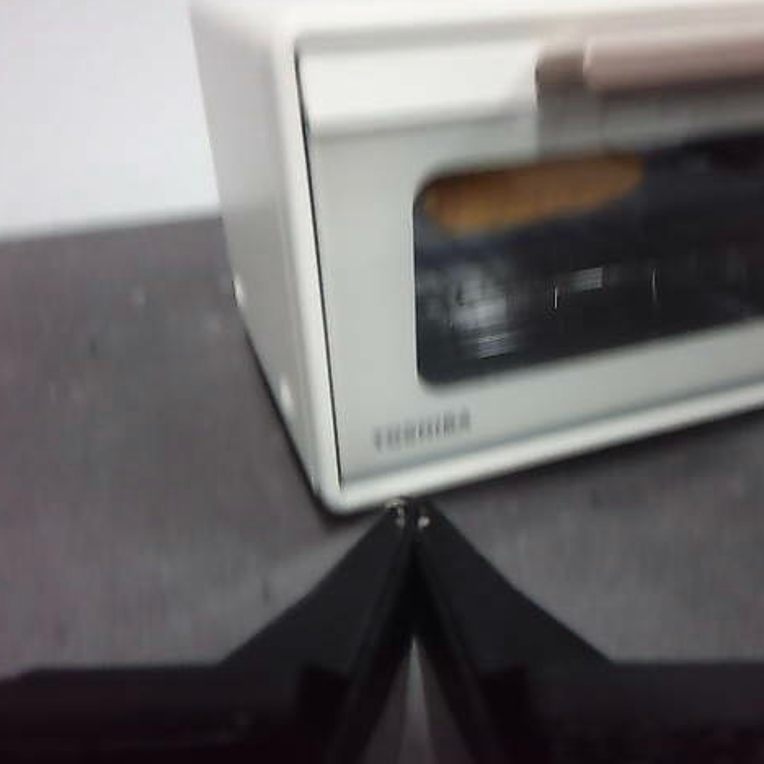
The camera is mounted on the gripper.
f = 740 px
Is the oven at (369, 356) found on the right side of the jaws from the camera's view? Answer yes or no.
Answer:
no
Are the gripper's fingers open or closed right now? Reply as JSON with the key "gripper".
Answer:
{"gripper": "closed"}
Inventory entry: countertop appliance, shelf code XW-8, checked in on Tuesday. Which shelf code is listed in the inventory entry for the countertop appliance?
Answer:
The listed shelf code is XW-8.
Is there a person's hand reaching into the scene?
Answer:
No, there isn't.
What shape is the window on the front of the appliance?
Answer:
Rectangular with rounded corners
